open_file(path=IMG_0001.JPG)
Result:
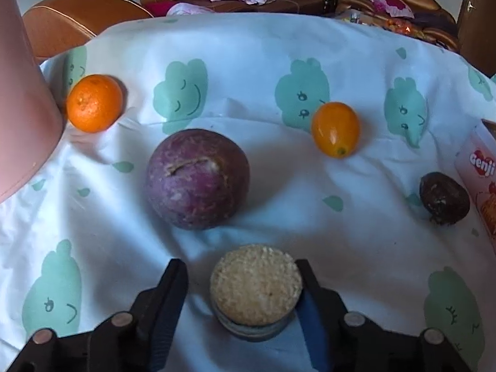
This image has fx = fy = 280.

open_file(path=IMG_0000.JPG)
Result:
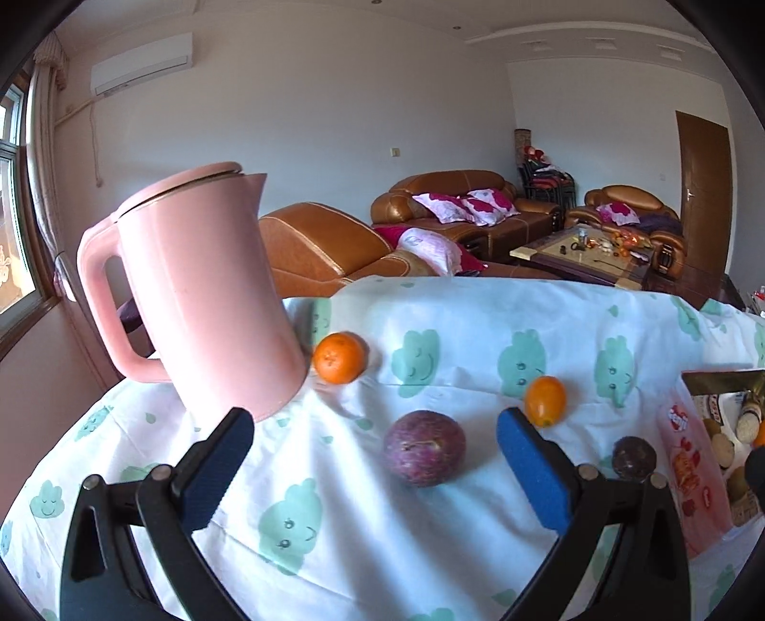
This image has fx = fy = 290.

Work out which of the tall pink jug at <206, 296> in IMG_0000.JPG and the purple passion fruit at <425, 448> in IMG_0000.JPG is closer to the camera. the purple passion fruit
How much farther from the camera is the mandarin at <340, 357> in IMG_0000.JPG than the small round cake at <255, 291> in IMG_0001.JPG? 15.7 centimetres
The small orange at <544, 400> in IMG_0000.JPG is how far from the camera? approx. 18.1 centimetres
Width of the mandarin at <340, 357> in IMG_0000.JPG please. approx. 5.2 centimetres
